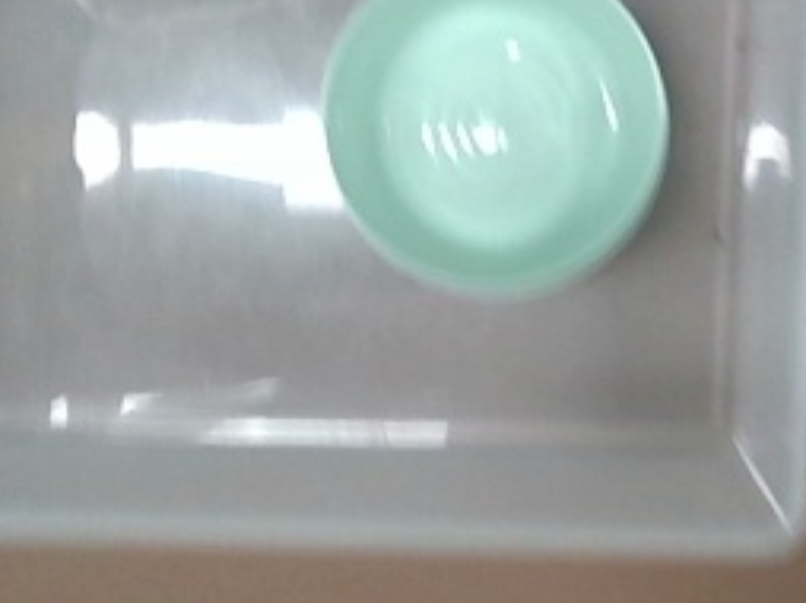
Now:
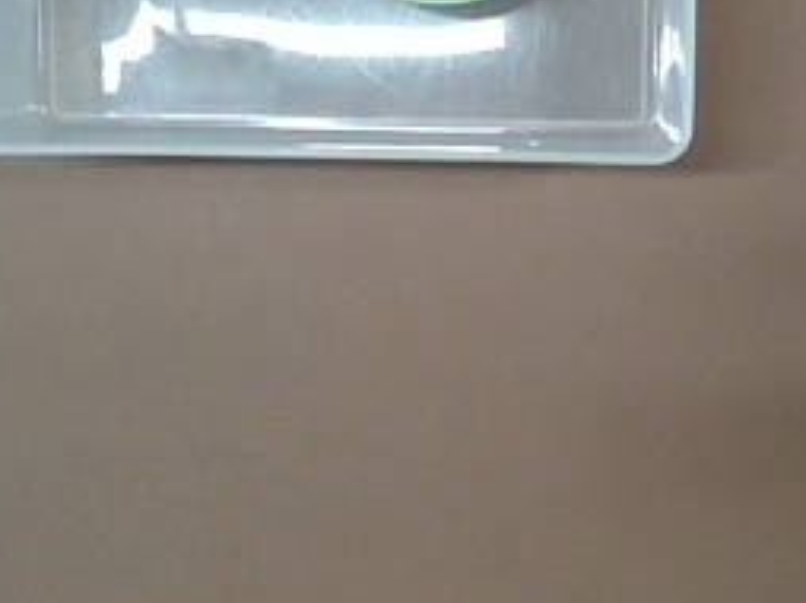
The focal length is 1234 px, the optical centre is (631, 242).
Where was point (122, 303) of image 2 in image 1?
out of view
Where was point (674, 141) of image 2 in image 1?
[785, 512]
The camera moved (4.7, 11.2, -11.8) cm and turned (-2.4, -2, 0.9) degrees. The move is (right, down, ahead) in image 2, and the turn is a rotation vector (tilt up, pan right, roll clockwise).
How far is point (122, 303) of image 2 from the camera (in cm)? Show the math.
Same point in image 1: out of view, so can't triangulate
Estimated depth ~ 59.9 cm
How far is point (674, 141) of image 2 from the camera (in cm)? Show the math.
Same point in image 1: (785, 512)
Lens distortion: small
Without the rotation = (785, 512) rotated by (2.4, 2, -0.9) degrees = (831, 457)
Parallax in y = 457 - 141 = 316 px
Pixels from centre = 457 - 242 = 215 px
Depth = (focal length * move down - pixels from centre * move ahead) / parallax = (1234 * 11.2 - 215 * (-11.8)) / 316 = (13820.8 - (-2537)) / 316 = 16357.8 / 316 = 51.8 cm
